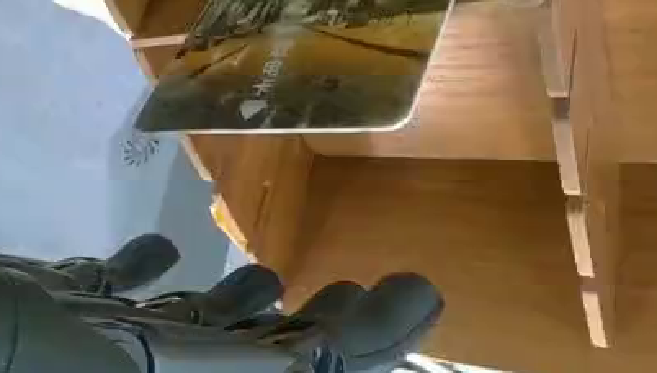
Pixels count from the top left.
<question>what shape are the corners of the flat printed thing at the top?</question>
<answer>the lower right corner you can see clearly is rounded.</answer>
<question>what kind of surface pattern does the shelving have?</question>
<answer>it has a brown wood grain pattern.</answer>
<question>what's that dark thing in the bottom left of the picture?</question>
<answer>it's a black robotic hand with several fingers.</answer>
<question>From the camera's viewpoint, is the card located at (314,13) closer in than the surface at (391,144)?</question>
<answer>yes</answer>
